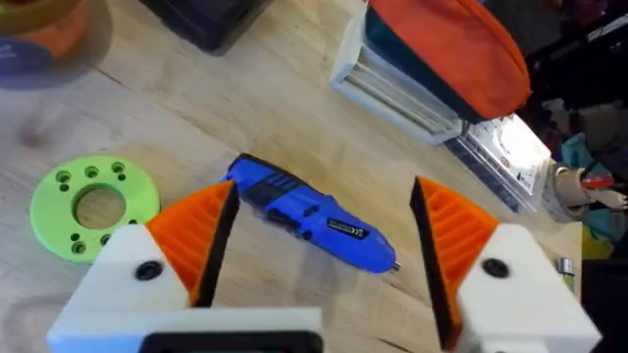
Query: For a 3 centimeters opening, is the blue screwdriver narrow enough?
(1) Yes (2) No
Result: 2
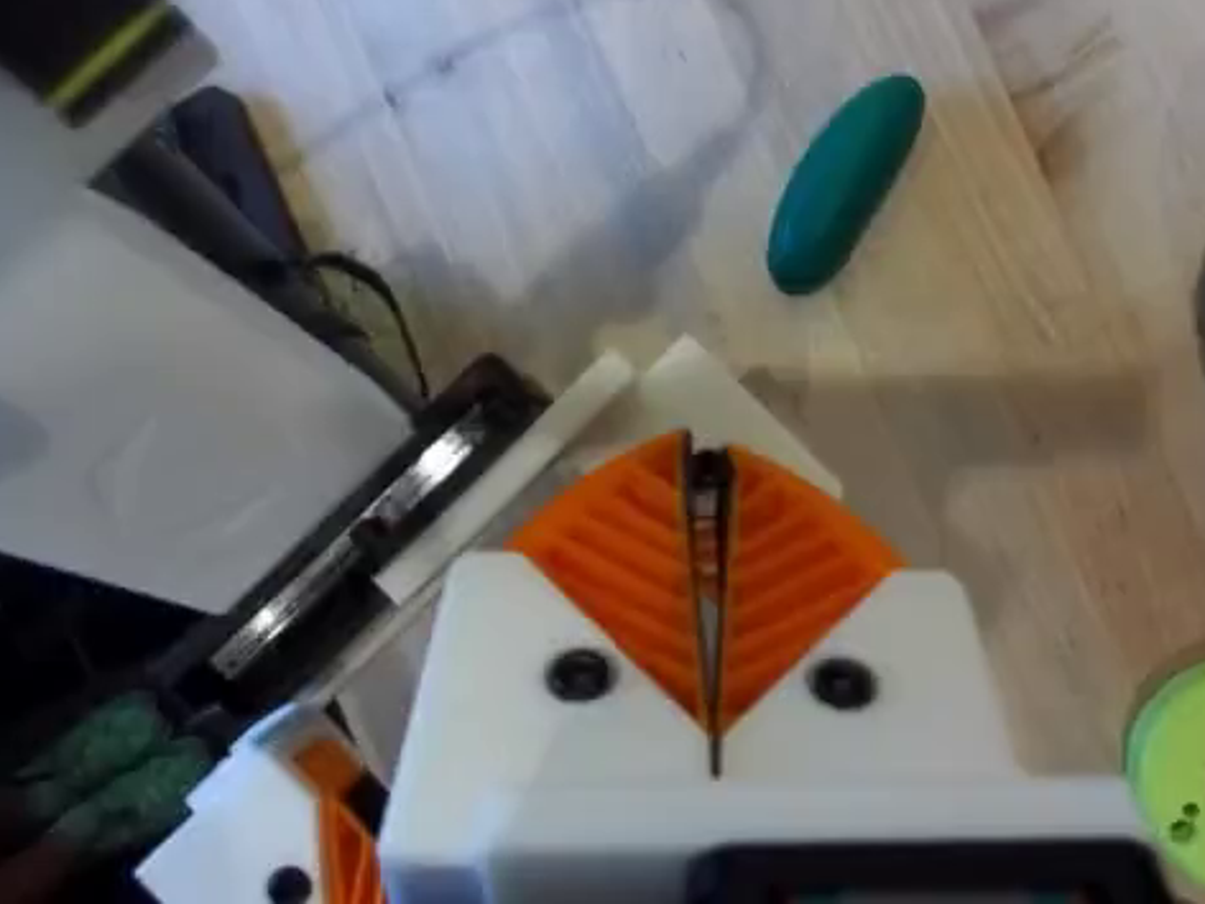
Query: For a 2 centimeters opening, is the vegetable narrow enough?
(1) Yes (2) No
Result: 2
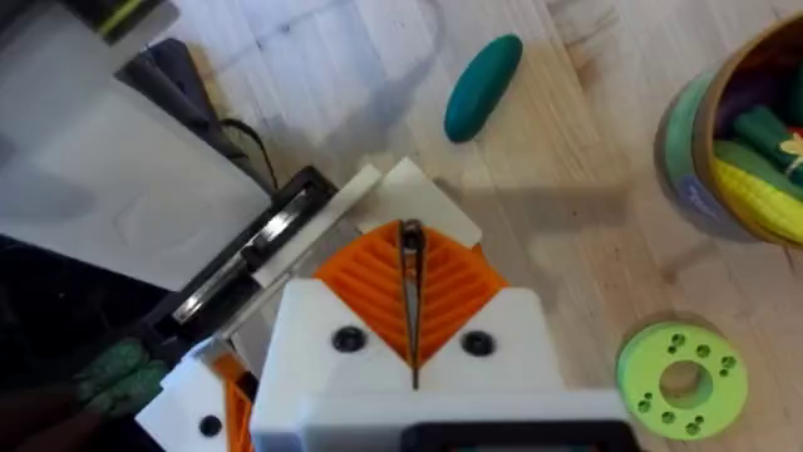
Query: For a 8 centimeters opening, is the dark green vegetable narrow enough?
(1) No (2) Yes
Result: 2
